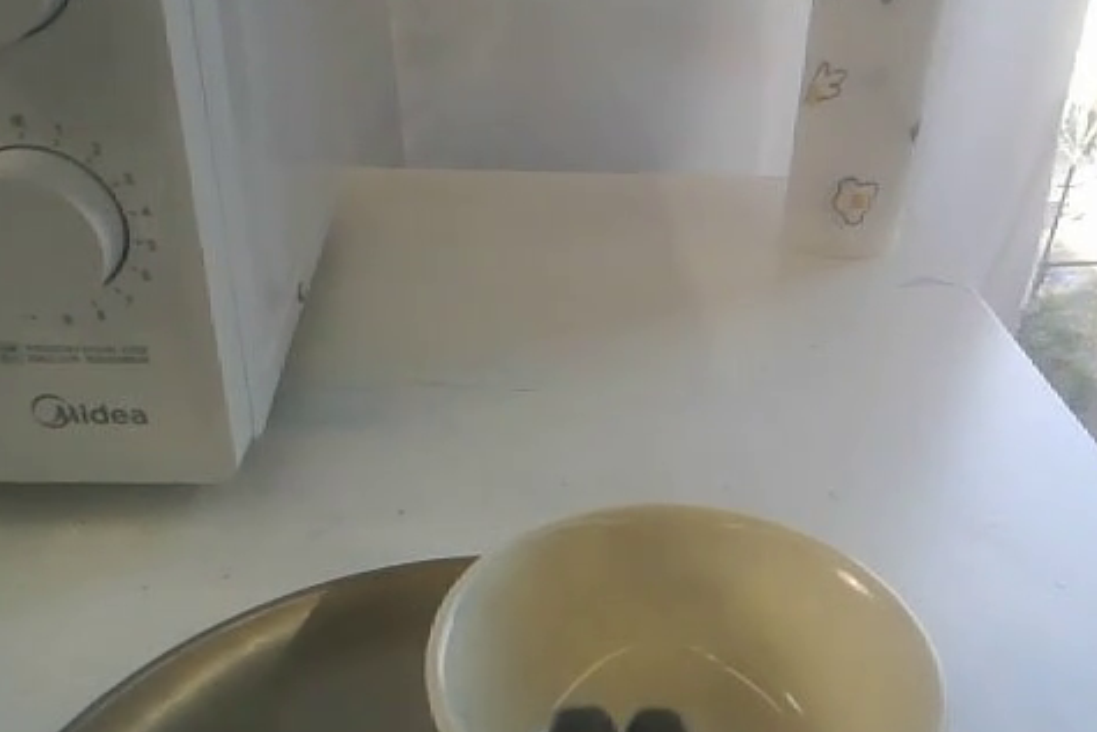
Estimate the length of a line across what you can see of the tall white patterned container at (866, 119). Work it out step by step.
Physical size ≈ 5.8 cm
Opposite edges: (799, 111), (918, 128)
Size in pixels = √((918 - 799)² + (128 - 111)²) = 120 px
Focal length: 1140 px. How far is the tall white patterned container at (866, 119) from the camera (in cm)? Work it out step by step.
Distance from the camera = focal length · physical size / size in pixels = 1140 · 5.8 / 120 = 55.1 cm
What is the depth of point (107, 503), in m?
0.402
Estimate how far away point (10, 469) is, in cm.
37.6
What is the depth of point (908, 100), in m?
0.553
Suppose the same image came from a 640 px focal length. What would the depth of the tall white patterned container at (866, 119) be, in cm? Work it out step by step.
Distance from the camera = focal length · physical size / size in pixels = 640 · 5.8 / 120 = 30.9 cm
